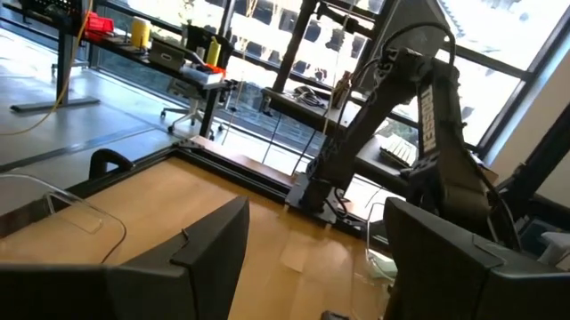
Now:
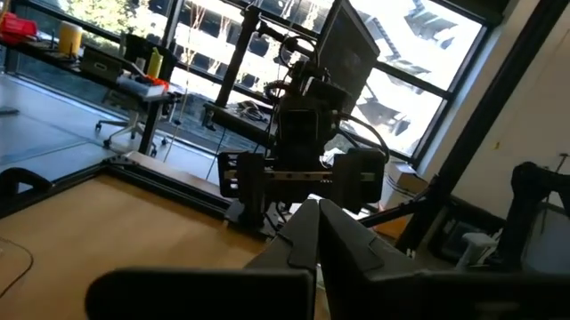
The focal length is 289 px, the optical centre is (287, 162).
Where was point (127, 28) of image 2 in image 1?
[186, 21]
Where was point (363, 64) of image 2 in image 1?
[430, 44]
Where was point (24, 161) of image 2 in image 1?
[105, 145]
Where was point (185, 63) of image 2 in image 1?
[240, 51]
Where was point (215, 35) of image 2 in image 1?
[268, 22]
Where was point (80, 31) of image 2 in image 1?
[149, 25]
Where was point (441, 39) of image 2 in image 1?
[519, 11]
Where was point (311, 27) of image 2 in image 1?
[366, 7]
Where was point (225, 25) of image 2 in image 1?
[278, 11]
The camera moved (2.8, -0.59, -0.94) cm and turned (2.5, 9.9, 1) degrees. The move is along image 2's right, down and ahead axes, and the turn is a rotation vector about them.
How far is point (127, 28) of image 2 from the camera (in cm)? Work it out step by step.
Match in image 1: (186, 21)
Lens distortion: small
Without the rotation = (186, 21) rotated by (-2.5, -9.9, -1) degrees = (126, 28)
Disparity in x = 126 − 127 = -1 px, too small to triangulate
Estimated depth ≈ 322.5 cm
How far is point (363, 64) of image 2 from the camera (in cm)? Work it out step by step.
Match in image 1: (430, 44)
Lens distortion: small
Without the rotation = (430, 44) rotated by (-2.5, -9.9, -1) degrees = (369, 64)
Disparity in x = 369 − 363 = 6 px, too small to triangulate
Estimated depth ≈ 121.8 cm
